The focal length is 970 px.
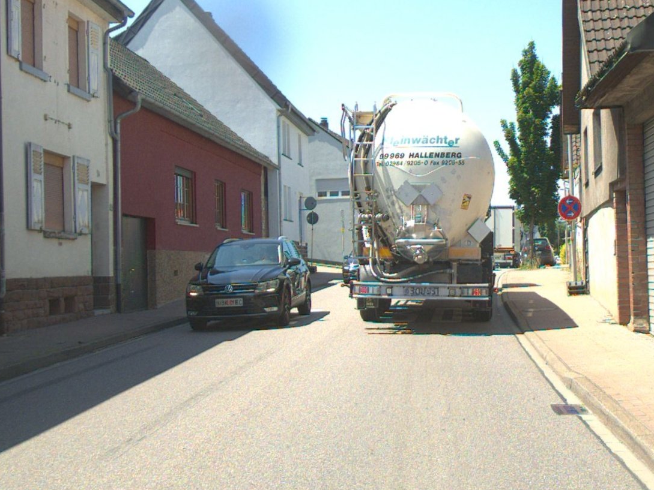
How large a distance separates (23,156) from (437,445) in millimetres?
11866

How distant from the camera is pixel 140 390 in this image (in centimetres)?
1045

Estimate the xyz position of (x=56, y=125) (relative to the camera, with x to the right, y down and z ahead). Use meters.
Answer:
(-5.00, -2.12, 18.57)

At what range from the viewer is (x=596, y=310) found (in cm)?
1801

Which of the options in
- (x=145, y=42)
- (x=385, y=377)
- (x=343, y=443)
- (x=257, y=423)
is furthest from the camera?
(x=145, y=42)

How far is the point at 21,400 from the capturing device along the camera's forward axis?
10206 mm

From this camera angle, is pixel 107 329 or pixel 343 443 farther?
pixel 107 329

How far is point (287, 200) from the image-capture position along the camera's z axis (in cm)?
4431

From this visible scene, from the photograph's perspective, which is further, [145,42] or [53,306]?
[145,42]

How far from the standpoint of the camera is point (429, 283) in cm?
1556

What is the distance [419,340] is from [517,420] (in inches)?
264

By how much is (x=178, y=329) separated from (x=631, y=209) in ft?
28.5

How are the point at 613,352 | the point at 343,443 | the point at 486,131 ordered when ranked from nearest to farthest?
1. the point at 343,443
2. the point at 613,352
3. the point at 486,131

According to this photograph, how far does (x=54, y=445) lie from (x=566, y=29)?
17592 millimetres

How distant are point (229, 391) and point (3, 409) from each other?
2.15 metres

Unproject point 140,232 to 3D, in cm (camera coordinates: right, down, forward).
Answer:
(-451, -29, 2400)

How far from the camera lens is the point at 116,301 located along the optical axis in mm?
21376

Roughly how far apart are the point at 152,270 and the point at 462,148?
36.5 feet

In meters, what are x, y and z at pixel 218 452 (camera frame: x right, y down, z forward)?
(-0.77, 1.42, 7.04)

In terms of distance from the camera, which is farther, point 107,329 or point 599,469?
point 107,329

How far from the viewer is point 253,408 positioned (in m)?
8.86

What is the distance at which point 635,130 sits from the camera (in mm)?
15014

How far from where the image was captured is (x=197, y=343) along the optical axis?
611 inches
